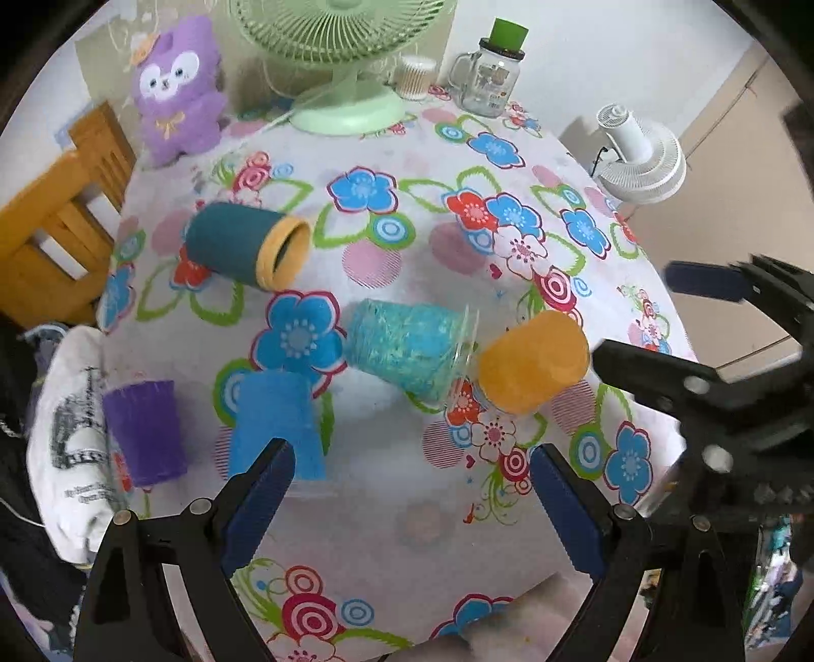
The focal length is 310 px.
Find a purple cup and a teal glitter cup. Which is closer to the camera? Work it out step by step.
Purple cup: pixel (153, 453), depth ≈ 15.4 cm
Teal glitter cup: pixel (416, 348), depth ≈ 19.4 cm
Compare the depths: 15.4 < 19.4
Answer: purple cup
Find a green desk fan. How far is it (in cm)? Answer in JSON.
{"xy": [360, 106], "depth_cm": 33.3}
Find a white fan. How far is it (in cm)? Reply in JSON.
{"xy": [648, 171], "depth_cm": 50.8}
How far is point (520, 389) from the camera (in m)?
0.21
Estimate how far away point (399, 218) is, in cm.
29.9
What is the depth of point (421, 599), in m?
0.20
